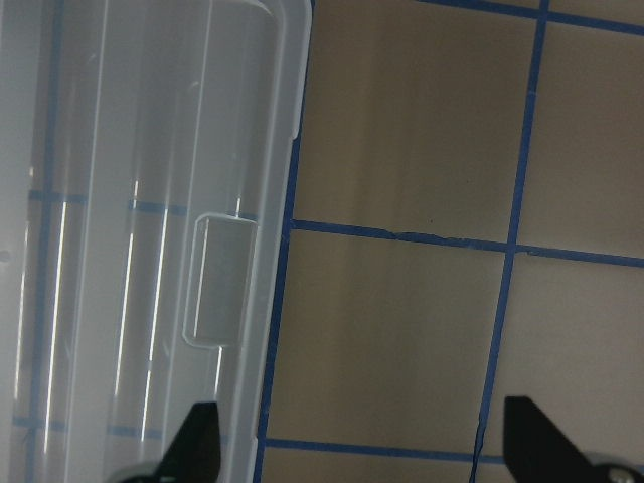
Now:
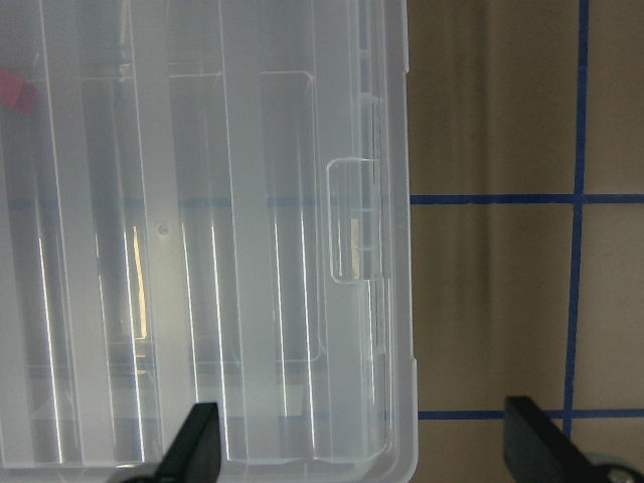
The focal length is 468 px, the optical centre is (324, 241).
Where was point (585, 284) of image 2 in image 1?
[288, 311]
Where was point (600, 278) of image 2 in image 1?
[304, 307]
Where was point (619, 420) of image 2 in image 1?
[316, 454]
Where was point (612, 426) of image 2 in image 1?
[308, 459]
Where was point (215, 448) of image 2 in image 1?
on the gripper
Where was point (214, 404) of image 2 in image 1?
on the gripper
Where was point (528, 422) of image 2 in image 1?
on the gripper
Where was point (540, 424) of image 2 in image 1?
on the gripper
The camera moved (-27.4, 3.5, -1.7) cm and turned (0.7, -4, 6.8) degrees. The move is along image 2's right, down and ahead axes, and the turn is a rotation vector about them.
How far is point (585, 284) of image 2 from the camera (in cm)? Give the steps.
Same point in image 1: (288, 311)
Lens distortion: small
Without the rotation = (288, 311) rotated by (-0.7, 4, -6.8) degrees = (329, 319)
Disparity in x = 329 − 585 = -256 px
Pixels from centre = 329 − 324 = 5 px
Depth = (focal length × move right − pixels from centre × move ahead) ÷ disparity = (468 × (-27.4) − 5 × (-1.7)) ÷ (-256) = (-12823.2 − (-8.5)) ÷ (-256) = -12814.7 ÷ (-256) = 50.1 cm
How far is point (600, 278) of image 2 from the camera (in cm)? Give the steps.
Same point in image 1: (304, 307)
Lens distortion: small
Without the rotation = (304, 307) rotated by (-0.7, 4, -6.8) degrees = (345, 313)
Disparity in x = 345 − 600 = -255 px
Pixels from centre = 345 − 324 = 21 px
Depth = (focal length × move right − pixels from centre × move ahead) ÷ disparity = (468 × (-27.4) − 21 × (-1.7)) ÷ (-255) = (-12823.2 − (-35.7)) ÷ (-255) = -12787.5 ÷ (-255) = 50.1 cm
